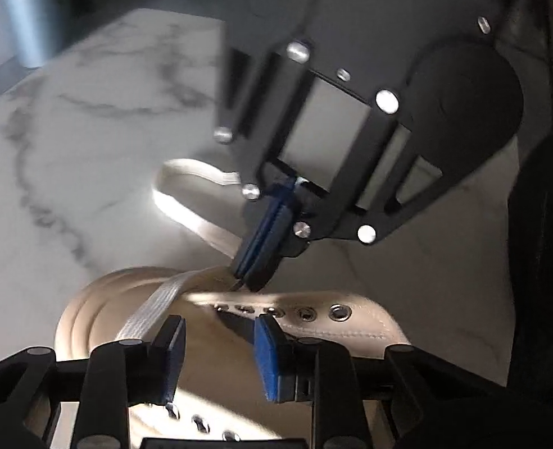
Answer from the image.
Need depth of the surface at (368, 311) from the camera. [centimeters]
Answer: Looks like 16.2 cm.
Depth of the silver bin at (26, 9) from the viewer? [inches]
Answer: It's roughly 40.3 in from the lens.
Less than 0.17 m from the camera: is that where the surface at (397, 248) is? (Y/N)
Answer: N
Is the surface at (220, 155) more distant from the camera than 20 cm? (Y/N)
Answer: Y
